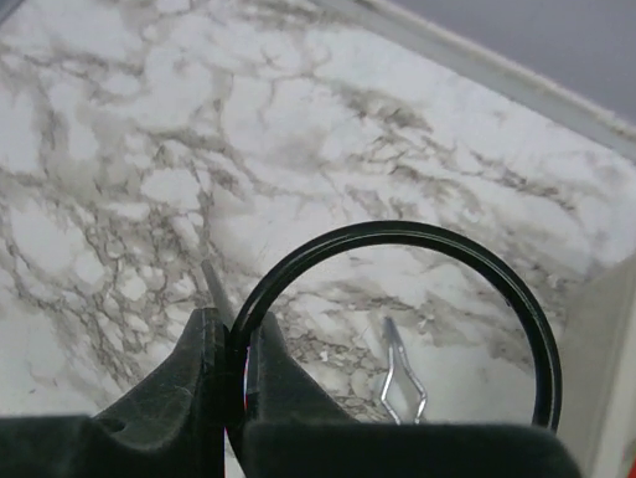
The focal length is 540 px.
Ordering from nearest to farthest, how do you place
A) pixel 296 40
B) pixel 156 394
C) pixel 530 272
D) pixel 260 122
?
pixel 156 394 → pixel 530 272 → pixel 260 122 → pixel 296 40

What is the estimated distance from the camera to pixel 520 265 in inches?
18.85

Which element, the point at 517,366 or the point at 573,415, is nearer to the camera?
the point at 573,415

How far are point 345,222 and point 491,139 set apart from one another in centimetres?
16.1

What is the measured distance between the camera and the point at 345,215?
0.48 metres

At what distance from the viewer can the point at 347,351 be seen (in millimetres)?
444

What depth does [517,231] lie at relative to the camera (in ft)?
1.61

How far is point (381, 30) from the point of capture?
55.5 centimetres

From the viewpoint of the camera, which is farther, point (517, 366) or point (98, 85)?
point (98, 85)

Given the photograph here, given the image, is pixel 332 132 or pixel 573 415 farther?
pixel 332 132

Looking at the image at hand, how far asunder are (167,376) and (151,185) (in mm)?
416

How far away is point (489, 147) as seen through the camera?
0.52 metres

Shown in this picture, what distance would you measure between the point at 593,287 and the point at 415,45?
0.929 feet

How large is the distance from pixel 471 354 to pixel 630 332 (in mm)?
150

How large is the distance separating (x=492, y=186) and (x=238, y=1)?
12.44 inches

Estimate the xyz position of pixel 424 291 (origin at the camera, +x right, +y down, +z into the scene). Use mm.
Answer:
(89, 44, 465)

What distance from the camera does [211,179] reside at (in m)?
0.49

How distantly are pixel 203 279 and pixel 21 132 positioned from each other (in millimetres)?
236

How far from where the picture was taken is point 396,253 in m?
0.47

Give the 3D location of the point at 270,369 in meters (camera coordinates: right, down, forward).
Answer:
(-0.009, 0.024, 0.097)

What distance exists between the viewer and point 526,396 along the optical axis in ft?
1.45

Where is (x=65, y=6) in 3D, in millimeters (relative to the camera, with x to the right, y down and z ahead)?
(-266, -245, 545)

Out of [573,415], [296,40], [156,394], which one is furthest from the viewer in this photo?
[296,40]
